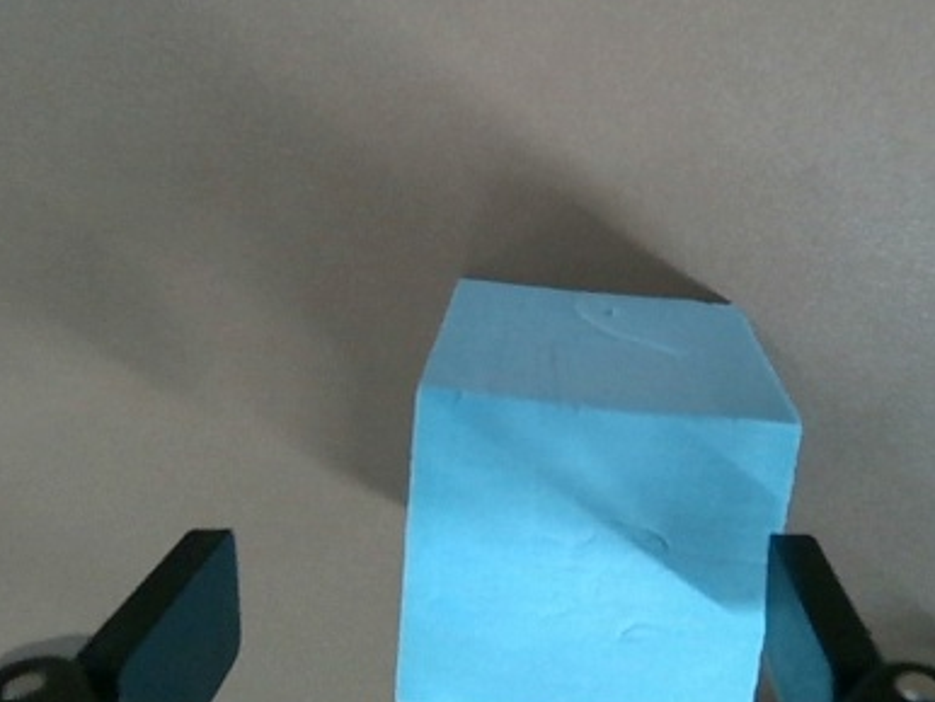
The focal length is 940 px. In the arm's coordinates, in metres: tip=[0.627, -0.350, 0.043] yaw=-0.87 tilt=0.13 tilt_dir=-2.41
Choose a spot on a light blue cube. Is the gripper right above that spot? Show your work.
Light blue cube: at (587, 533)
Where the gripper would land: (501, 590)
Gap right in the image ≈ 0.015 m
Gap up in the image ≈ 0.018 m
Image right, in the arm's axes = (cos(yaw), sin(yaw)) = (cos(-0.87), sin(-0.87)) = (0.645, -0.764)
Image up, in the arm's axes = (-sin(yaw), cos(yaw)) = (0.764, 0.645)
Move = gap right · image right + gap up · image up = 0.015 · (0.645, -0.764) + 0.018 · (0.764, 0.645) = (0.023, 0.000) m
New position = tip + move = (0.627, -0.350) + (0.023, 0.000) = (0.650, -0.350) m
Distance to move = √(0.023² + 0.000²) = 0.023 m
Lined up (within 0.02 m)? 0.023 ≥ 0.02, so no
